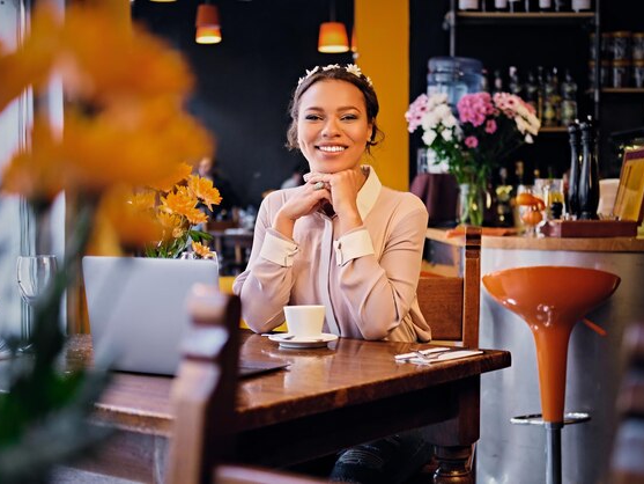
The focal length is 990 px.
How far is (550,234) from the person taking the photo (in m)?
3.67

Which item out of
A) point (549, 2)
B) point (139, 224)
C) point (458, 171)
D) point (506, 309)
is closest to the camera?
point (139, 224)

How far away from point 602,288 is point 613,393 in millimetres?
421

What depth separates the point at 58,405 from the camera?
462 millimetres

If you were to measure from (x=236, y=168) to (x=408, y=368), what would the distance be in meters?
8.52

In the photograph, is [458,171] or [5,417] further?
[458,171]

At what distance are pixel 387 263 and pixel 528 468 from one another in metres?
1.54

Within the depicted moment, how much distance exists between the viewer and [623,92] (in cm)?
672

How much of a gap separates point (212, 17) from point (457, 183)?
3869 mm

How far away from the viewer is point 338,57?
10210 mm

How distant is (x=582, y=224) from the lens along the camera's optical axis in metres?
3.58

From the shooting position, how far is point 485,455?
3.86m

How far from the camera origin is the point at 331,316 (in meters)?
2.47

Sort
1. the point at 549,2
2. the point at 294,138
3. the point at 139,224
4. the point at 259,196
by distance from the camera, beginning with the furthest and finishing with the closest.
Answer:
the point at 259,196
the point at 549,2
the point at 294,138
the point at 139,224

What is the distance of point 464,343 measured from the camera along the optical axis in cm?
240

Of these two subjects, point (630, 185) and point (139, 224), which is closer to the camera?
point (139, 224)

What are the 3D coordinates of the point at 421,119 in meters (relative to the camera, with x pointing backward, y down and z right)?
(-4.99, -0.61, 0.50)

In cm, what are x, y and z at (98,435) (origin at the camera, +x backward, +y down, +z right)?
(-44, 9, -10)

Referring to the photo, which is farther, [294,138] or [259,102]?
[259,102]

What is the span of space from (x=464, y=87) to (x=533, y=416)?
3.54 metres

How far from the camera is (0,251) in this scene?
480 millimetres

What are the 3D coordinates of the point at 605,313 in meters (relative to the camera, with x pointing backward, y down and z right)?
(-3.49, 0.25, 1.00)

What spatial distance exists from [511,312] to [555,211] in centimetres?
52
